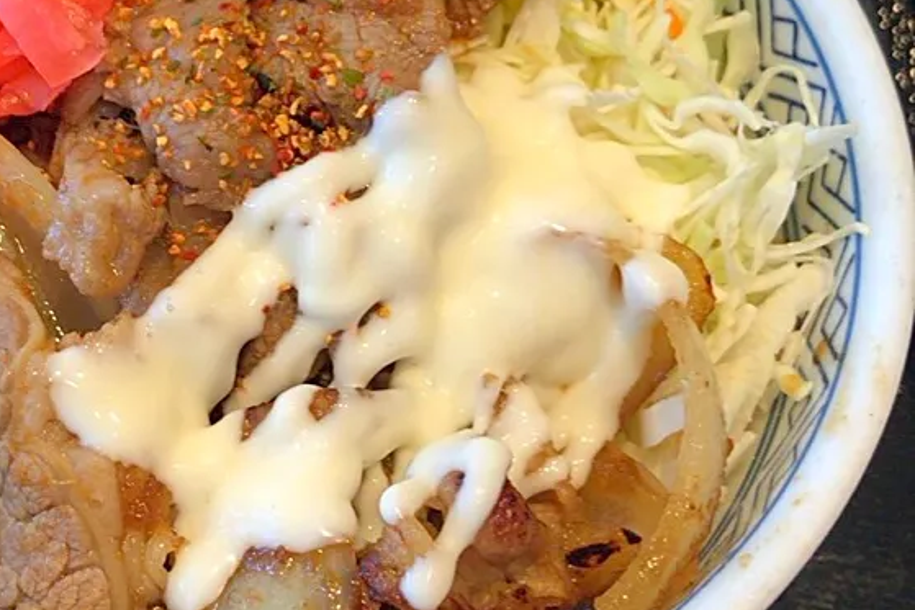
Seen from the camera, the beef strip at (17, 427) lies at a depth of 26 centimeters.
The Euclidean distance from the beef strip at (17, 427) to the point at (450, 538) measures 5 centimeters.
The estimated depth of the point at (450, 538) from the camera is 26 centimeters.
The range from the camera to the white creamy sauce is 27 centimeters.
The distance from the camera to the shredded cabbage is 31 centimeters.
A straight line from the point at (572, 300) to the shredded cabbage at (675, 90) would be 4 centimeters long.
